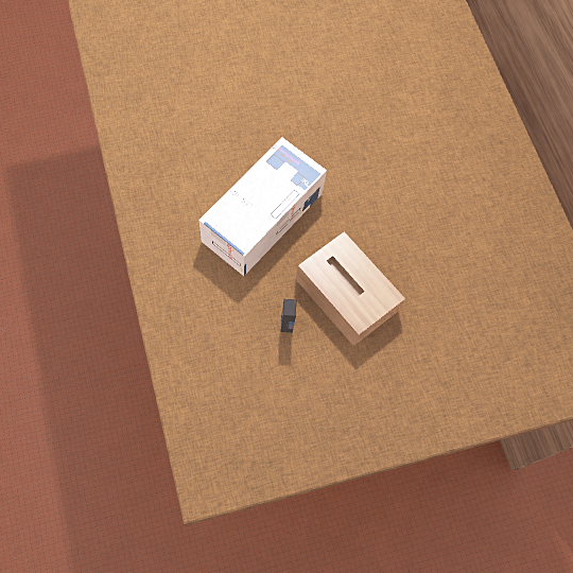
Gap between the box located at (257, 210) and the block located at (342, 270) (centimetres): 5.4 cm
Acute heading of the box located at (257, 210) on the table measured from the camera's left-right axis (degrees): 50°
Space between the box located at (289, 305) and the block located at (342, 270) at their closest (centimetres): 3.7 cm
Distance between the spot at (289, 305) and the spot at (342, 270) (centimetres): 9.7 cm
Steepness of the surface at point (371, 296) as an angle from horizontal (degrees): 0°
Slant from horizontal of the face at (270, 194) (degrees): 0°
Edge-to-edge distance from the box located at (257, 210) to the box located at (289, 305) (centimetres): 7.5 cm
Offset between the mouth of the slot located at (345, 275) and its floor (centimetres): 1.2 cm
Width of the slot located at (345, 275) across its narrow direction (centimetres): 1.1 cm
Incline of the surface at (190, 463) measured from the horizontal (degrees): 0°
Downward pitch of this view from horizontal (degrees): 68°
